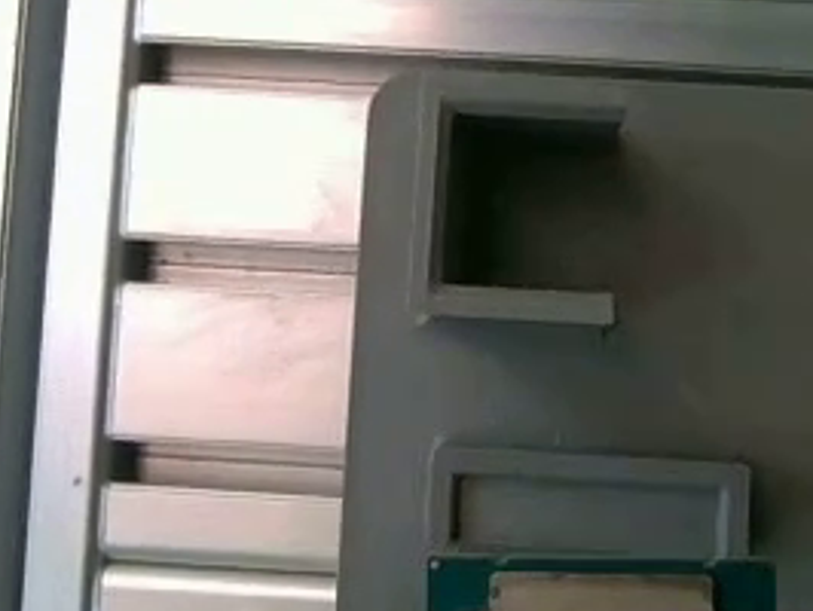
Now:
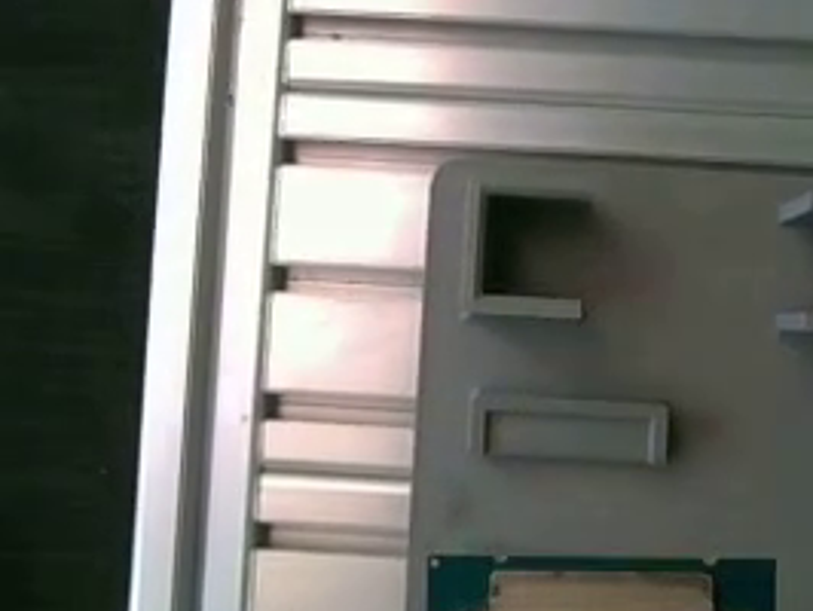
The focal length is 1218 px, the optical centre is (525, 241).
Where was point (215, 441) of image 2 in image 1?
[32, 510]
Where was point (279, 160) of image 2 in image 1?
[136, 76]
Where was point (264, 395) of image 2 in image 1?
[110, 444]
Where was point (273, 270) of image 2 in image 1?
[126, 247]
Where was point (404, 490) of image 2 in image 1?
[327, 594]
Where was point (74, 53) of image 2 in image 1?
hidden
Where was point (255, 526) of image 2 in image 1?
out of view
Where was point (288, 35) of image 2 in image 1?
out of view
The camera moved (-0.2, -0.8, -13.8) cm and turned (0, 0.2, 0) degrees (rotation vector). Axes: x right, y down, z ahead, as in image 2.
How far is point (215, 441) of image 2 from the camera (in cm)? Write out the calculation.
Match in image 1: (32, 510)
Lens distortion: small
Corrected for the turn = (32, 510) rotated by (0, -0.2, 0) degrees = (27, 510)
Parallax in x = 27 - 215 = -188 px
Pixels from centre = 27 - 525 = -498 px
Depth = (focal length * move right - pixels from centre * move ahead) / parallax = (1218 * (-0.2) - (-498) * (-13.8)) / (-188) = (-243.6 - 6872.4) / (-188) = -7116 / (-188) = 37.9 cm
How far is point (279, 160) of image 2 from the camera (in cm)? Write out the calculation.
Match in image 1: (136, 76)
Lens distortion: small
Corrected for the turn = (136, 76) rotated by (0, -0.2, 0) degrees = (131, 76)
Parallax in x = 131 - 279 = -148 px
Pixels from centre = 131 - 525 = -394 px
Depth = (focal length * move right - pixels from centre * move ahead) / parallax = (1218 * (-0.2) - (-394) * (-13.8)) / (-148) = (-243.6 - 5437.2) / (-148) = -5680.8 / (-148) = 38.4 cm
